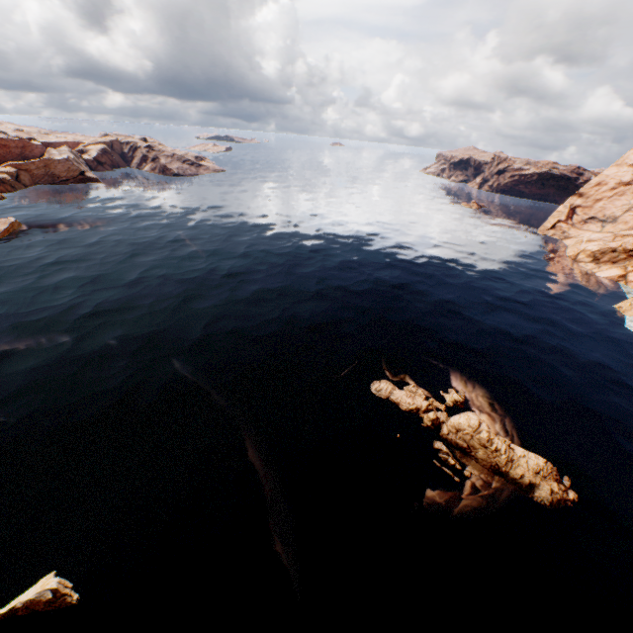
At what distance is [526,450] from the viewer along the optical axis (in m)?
27.9

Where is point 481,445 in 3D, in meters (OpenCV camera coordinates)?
(13.63, 10.69, 26.20)

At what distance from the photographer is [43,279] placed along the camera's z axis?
1847 inches

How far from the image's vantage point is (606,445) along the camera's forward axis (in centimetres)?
2909

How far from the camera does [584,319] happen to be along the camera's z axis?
162 ft

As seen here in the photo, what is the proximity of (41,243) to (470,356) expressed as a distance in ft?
243

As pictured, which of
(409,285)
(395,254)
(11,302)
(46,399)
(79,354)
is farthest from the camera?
(395,254)

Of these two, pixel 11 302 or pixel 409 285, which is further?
pixel 409 285

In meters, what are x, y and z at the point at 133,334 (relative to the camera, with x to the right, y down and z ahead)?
(-21.68, 2.16, 37.41)

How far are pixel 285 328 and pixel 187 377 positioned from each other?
527 inches

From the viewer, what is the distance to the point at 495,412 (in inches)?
1237

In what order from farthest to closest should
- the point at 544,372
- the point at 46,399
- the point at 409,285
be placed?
the point at 409,285
the point at 544,372
the point at 46,399

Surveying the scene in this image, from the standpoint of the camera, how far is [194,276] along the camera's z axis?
51.4 m

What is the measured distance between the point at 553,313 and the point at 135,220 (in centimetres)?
8581

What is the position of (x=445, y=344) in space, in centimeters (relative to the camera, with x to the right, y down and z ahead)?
(1658, 362, 4066)

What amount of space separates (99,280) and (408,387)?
46.9 metres

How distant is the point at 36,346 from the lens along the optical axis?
34.4m

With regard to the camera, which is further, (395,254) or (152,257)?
(395,254)

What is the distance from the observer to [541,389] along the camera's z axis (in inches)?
1375

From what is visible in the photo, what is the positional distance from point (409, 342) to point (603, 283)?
51.2m

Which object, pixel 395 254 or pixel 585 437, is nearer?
pixel 585 437

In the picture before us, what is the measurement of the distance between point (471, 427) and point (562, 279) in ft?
175

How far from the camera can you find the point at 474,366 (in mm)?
37375
